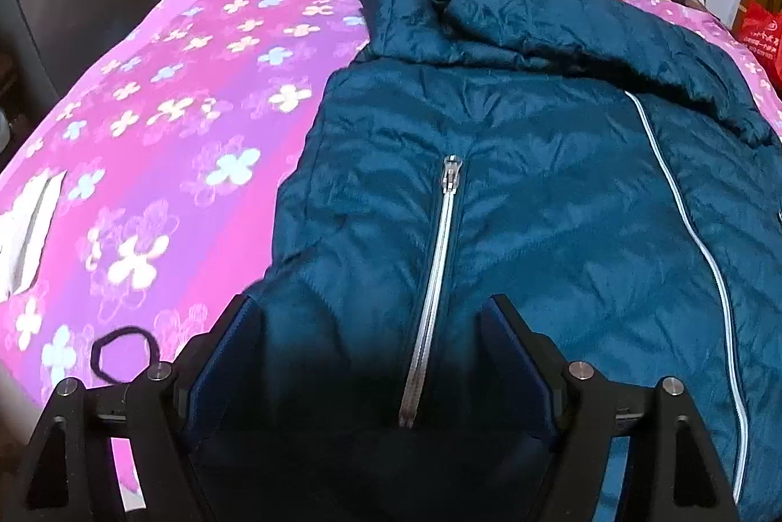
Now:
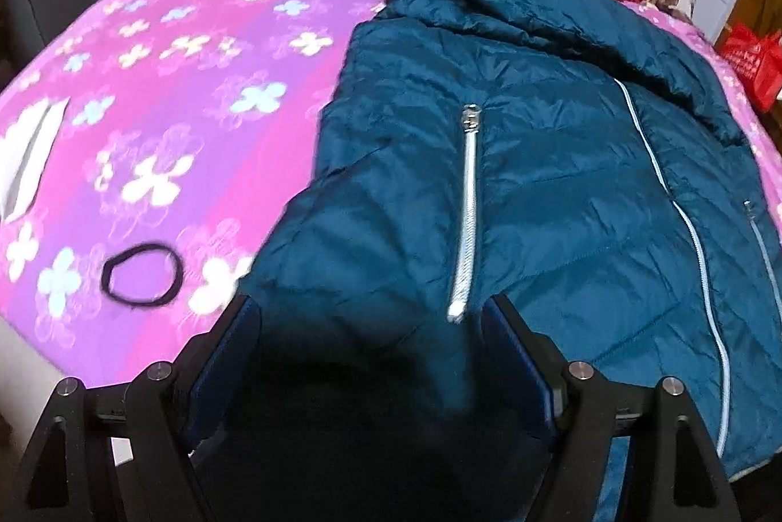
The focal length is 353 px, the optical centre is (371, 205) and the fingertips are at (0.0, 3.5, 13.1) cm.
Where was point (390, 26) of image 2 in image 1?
[365, 71]
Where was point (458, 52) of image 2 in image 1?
[441, 91]
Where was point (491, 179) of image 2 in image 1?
[466, 252]
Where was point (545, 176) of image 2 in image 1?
[532, 240]
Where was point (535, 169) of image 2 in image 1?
[520, 233]
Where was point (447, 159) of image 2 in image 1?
[414, 233]
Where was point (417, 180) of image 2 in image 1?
[372, 266]
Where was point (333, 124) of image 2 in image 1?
[288, 204]
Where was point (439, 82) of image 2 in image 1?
[416, 133]
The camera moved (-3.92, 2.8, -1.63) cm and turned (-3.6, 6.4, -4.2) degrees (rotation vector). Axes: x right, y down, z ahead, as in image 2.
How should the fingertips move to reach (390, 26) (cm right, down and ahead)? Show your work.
Match in image 1: (365, 71)
Lens distortion: significant, but it mostly cancels in the depth
With the camera's turn undone = (365, 71) rotated by (3.6, -6.4, 4.2) degrees = (336, 42)
Parallax in x = 336 - 390 = -54 px
Pixels from centre = 336 - 371 = -35 px
Depth = (focal length * move right - pixels from centre * move ahead) / parallax = (353 * (-3.92) - (-35) * (-1.63)) / (-54) = (-1383.76 - 57.05) / (-54) = -1440.81 / (-54) = 26.7 cm
Right of the camera ~ 1.6 cm
Down from the camera ~ -15.0 cm
From the fingertips = (right, down, depth) - fingertips = (1.6, -15.0, 26.7) - (0.0, 3.5, 13.1) = (1.6, -18.5, 13.6) cm
Between the fingers? no
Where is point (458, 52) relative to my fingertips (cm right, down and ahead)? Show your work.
Match in image 1: (441, 91)
Lens distortion: too large to triangulate
Estimated depth ~ 25.4 cm
Right of the camera ~ 6.9 cm
Down from the camera ~ -12.1 cm
From the fingertips = (right, down, depth) - fingertips = (6.9, -12.1, 25.4) - (0.0, 3.5, 13.1) = (6.9, -15.6, 12.3) cm
Between the fingers? no
